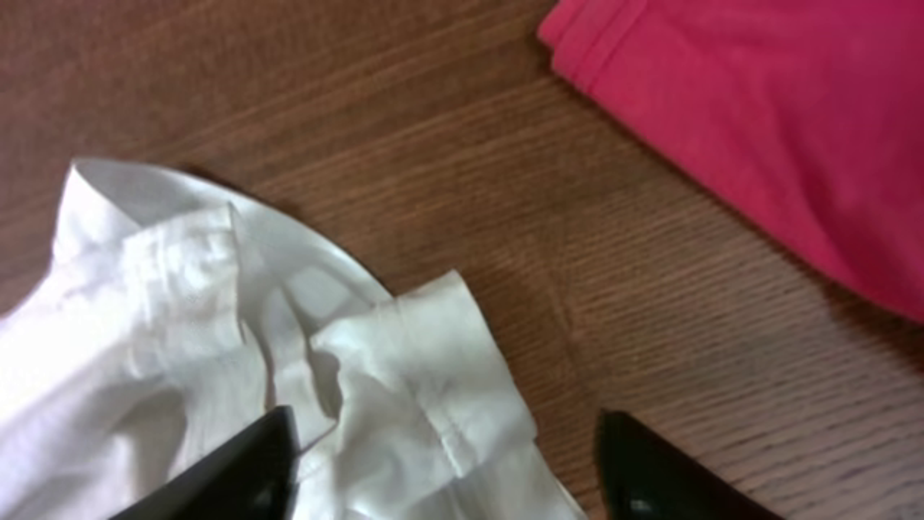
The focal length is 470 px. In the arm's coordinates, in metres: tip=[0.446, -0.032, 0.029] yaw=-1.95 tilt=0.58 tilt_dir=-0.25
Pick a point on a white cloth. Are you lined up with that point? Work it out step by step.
White cloth: at (199, 318)
Where the gripper would land: (467, 404)
Error right in the picture ≈ -0.077 m
Error up in the picture ≈ 0.022 m
Picture right, in the arm's axes = (cos(yaw), sin(yaw)) = (cos(-1.95), sin(-1.95)) = (-0.370, -0.929)
Picture up, in the arm's axes = (-sin(yaw), cos(yaw)) = (0.929, -0.370)
Move = error right × picture right + error up × picture up = -0.077 × (-0.370, -0.929) + 0.022 × (0.929, -0.370) = (0.049, 0.063) m
New position = tip + move = (0.446, -0.032) + (0.049, 0.063) = (0.495, 0.031) m
Distance to move = √(0.049² + 0.063²) = 0.080 m
Lined up (within 0.02 m)? 0.080 ≥ 0.02, so no
